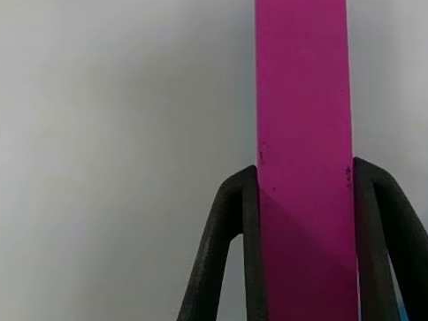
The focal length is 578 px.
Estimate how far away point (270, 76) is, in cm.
12.8
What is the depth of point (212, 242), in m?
0.110
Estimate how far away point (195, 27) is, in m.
0.146
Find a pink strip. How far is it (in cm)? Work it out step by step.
Location: (302, 60)
Edge pixels: (256, 175), (353, 170)
Size in the image = √((353 - 256)² + (175 - 170)²) = 97 px
Physical size ≈ 2.1 cm
Distance from the camera = focal length × physical size / size in the image = 578 × 2.1 / 97 = 12.5 cm
